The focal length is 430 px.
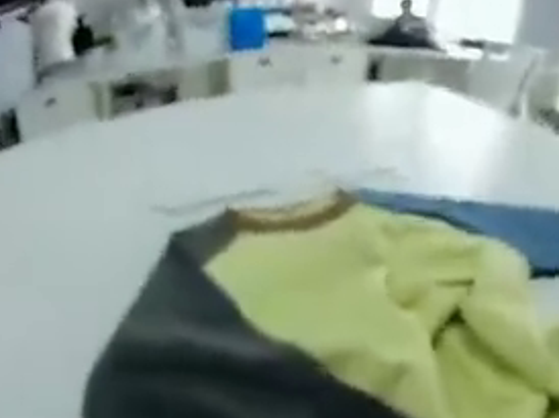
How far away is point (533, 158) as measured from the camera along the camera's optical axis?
1.947ft

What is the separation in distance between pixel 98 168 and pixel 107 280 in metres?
0.336

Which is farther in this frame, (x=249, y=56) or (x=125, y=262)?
(x=249, y=56)

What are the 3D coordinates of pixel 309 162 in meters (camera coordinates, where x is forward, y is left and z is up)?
(0.560, -0.036, 0.060)

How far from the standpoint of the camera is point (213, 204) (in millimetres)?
459

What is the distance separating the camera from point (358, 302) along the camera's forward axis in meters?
0.279

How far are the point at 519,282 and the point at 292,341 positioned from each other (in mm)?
162

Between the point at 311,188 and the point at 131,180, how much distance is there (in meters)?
0.247

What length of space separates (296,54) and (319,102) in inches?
61.14

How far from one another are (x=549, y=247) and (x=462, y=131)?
413mm

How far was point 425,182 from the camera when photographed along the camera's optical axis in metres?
0.489

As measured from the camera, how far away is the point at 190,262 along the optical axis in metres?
0.348

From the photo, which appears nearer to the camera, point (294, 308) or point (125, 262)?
point (294, 308)

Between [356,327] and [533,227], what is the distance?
0.817ft

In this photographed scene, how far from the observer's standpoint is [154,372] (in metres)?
0.237

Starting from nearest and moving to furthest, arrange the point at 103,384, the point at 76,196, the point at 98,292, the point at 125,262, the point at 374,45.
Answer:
the point at 103,384
the point at 98,292
the point at 125,262
the point at 76,196
the point at 374,45

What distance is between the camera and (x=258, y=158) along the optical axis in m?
0.582

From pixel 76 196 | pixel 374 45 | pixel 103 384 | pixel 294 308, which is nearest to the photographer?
pixel 103 384

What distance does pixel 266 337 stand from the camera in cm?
25.5

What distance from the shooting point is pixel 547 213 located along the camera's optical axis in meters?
0.407

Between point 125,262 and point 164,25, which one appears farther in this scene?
point 164,25

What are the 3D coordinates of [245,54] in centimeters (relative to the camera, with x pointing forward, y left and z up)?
(223.9, 23.2, 82.3)

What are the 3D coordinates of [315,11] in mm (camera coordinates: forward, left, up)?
(5561, -265, 2711)
